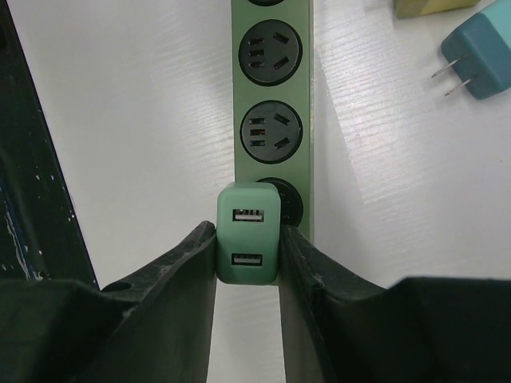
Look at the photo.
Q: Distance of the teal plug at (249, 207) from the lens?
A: Roughly 12.6 centimeters.
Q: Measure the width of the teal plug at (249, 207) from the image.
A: Roughly 2.5 centimeters.
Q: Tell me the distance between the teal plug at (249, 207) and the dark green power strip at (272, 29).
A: Roughly 10.9 centimeters.
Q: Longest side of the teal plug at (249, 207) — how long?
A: Roughly 4.2 centimeters.
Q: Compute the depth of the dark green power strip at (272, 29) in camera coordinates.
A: Roughly 17.5 centimeters.
